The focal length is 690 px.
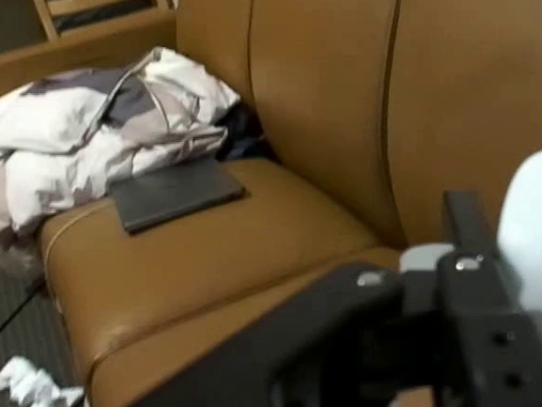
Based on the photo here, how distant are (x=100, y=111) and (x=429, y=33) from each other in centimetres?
90.8

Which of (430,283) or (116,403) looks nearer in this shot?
(430,283)

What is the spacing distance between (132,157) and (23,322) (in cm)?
86.0

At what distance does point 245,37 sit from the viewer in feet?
5.213

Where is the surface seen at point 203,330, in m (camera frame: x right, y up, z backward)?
(-0.093, -0.182, -1.040)

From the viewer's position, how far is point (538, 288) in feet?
0.416

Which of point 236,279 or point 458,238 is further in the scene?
point 236,279

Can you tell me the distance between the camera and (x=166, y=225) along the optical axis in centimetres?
133.4

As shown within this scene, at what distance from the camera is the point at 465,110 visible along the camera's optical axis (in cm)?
85.6

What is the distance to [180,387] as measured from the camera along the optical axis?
0.097 metres

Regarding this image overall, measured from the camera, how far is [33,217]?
155.3cm

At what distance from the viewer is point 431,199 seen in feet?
3.176

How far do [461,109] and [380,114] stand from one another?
0.221m

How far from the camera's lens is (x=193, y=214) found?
134.9 centimetres

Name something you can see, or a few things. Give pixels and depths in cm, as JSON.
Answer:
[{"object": "bundled cloth", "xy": [87, 133], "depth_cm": 158.8}]

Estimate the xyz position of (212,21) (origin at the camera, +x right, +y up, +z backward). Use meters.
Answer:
(-0.146, 0.469, -1.791)

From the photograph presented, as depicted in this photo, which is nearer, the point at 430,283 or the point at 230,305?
the point at 430,283

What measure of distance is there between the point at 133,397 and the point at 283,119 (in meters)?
0.680
